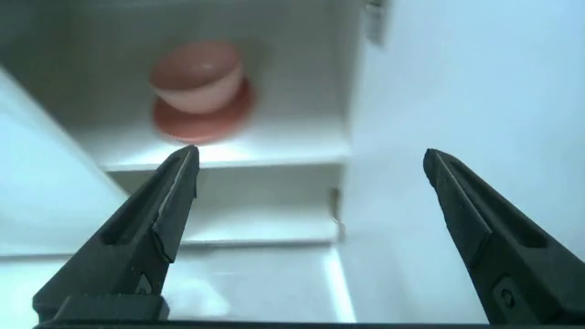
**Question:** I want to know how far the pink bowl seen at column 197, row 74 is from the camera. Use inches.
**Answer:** 20.3in

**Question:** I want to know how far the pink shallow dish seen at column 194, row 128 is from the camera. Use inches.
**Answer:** 18.0in

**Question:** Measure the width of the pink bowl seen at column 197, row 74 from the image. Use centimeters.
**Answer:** 14.2cm

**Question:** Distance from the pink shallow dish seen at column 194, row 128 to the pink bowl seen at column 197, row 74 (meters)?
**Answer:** 0.117m

